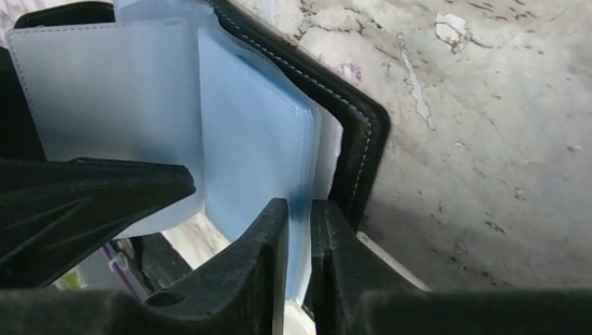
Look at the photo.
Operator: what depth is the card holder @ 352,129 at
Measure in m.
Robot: 0.127 meters
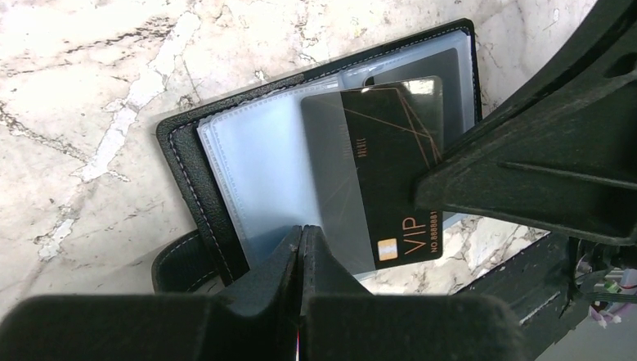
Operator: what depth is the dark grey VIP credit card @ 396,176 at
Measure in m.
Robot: 0.152 meters
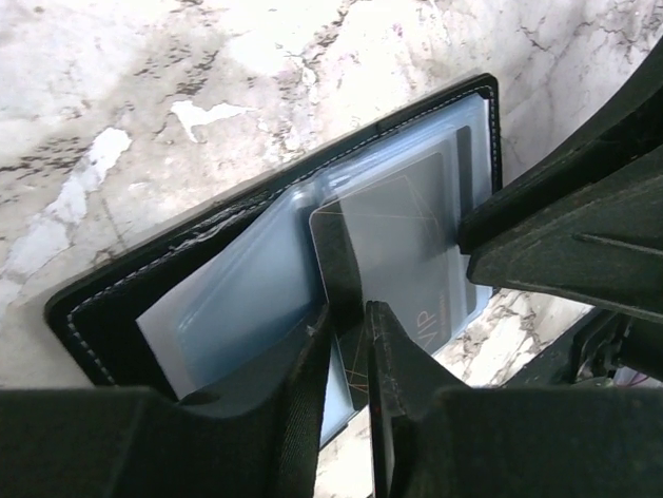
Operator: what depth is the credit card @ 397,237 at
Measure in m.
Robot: 0.158 meters
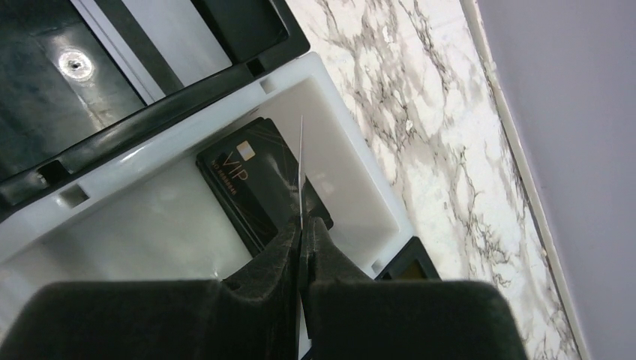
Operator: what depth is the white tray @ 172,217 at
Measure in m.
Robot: 0.199 meters
